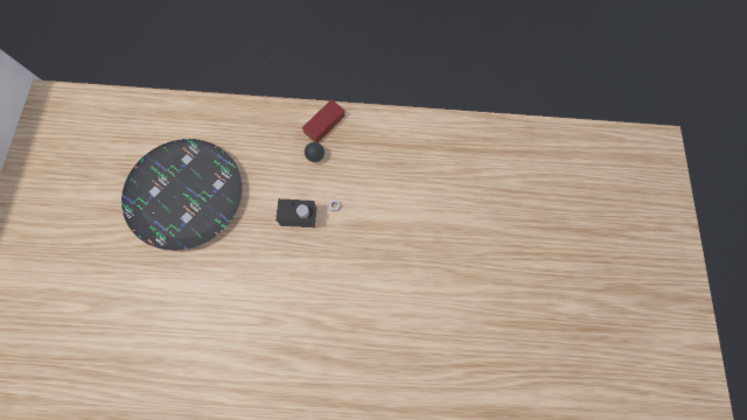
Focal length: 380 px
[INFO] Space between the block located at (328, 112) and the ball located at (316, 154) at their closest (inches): 0.3
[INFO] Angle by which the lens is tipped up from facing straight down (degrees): 16
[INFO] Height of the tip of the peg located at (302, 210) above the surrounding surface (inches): 0.7
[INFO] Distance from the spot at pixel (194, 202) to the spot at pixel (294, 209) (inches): 8.0
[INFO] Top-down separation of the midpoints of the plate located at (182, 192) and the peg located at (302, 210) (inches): 9.3
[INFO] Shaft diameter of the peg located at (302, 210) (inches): 0.8
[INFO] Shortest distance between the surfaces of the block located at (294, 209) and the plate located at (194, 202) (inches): 2.9
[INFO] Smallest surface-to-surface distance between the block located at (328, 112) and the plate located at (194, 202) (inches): 5.7
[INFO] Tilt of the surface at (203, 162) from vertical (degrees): 89
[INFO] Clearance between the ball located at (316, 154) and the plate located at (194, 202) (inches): 5.0
